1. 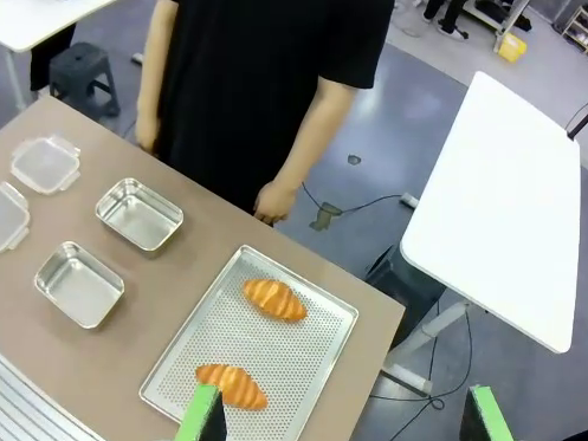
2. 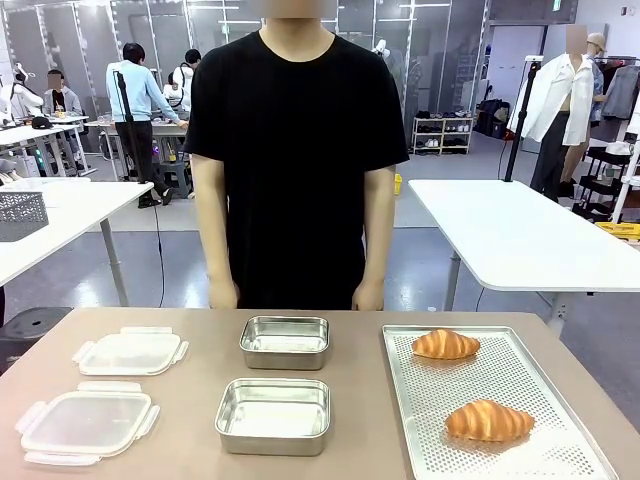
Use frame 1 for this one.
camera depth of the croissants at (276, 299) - 867 mm.
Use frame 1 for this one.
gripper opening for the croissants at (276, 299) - 81 mm.
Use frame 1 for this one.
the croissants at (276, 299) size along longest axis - 128 mm.
